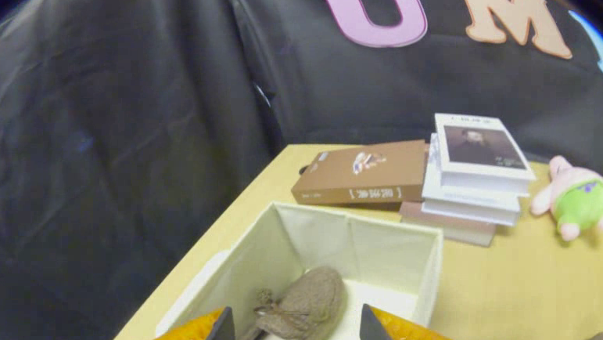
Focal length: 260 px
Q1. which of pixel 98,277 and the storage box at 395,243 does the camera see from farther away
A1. pixel 98,277

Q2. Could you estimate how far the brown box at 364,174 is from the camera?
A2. 19.2 inches

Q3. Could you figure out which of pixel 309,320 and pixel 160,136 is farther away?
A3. pixel 160,136

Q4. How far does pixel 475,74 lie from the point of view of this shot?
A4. 21.4 inches

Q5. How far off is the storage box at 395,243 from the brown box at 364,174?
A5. 10.4 inches

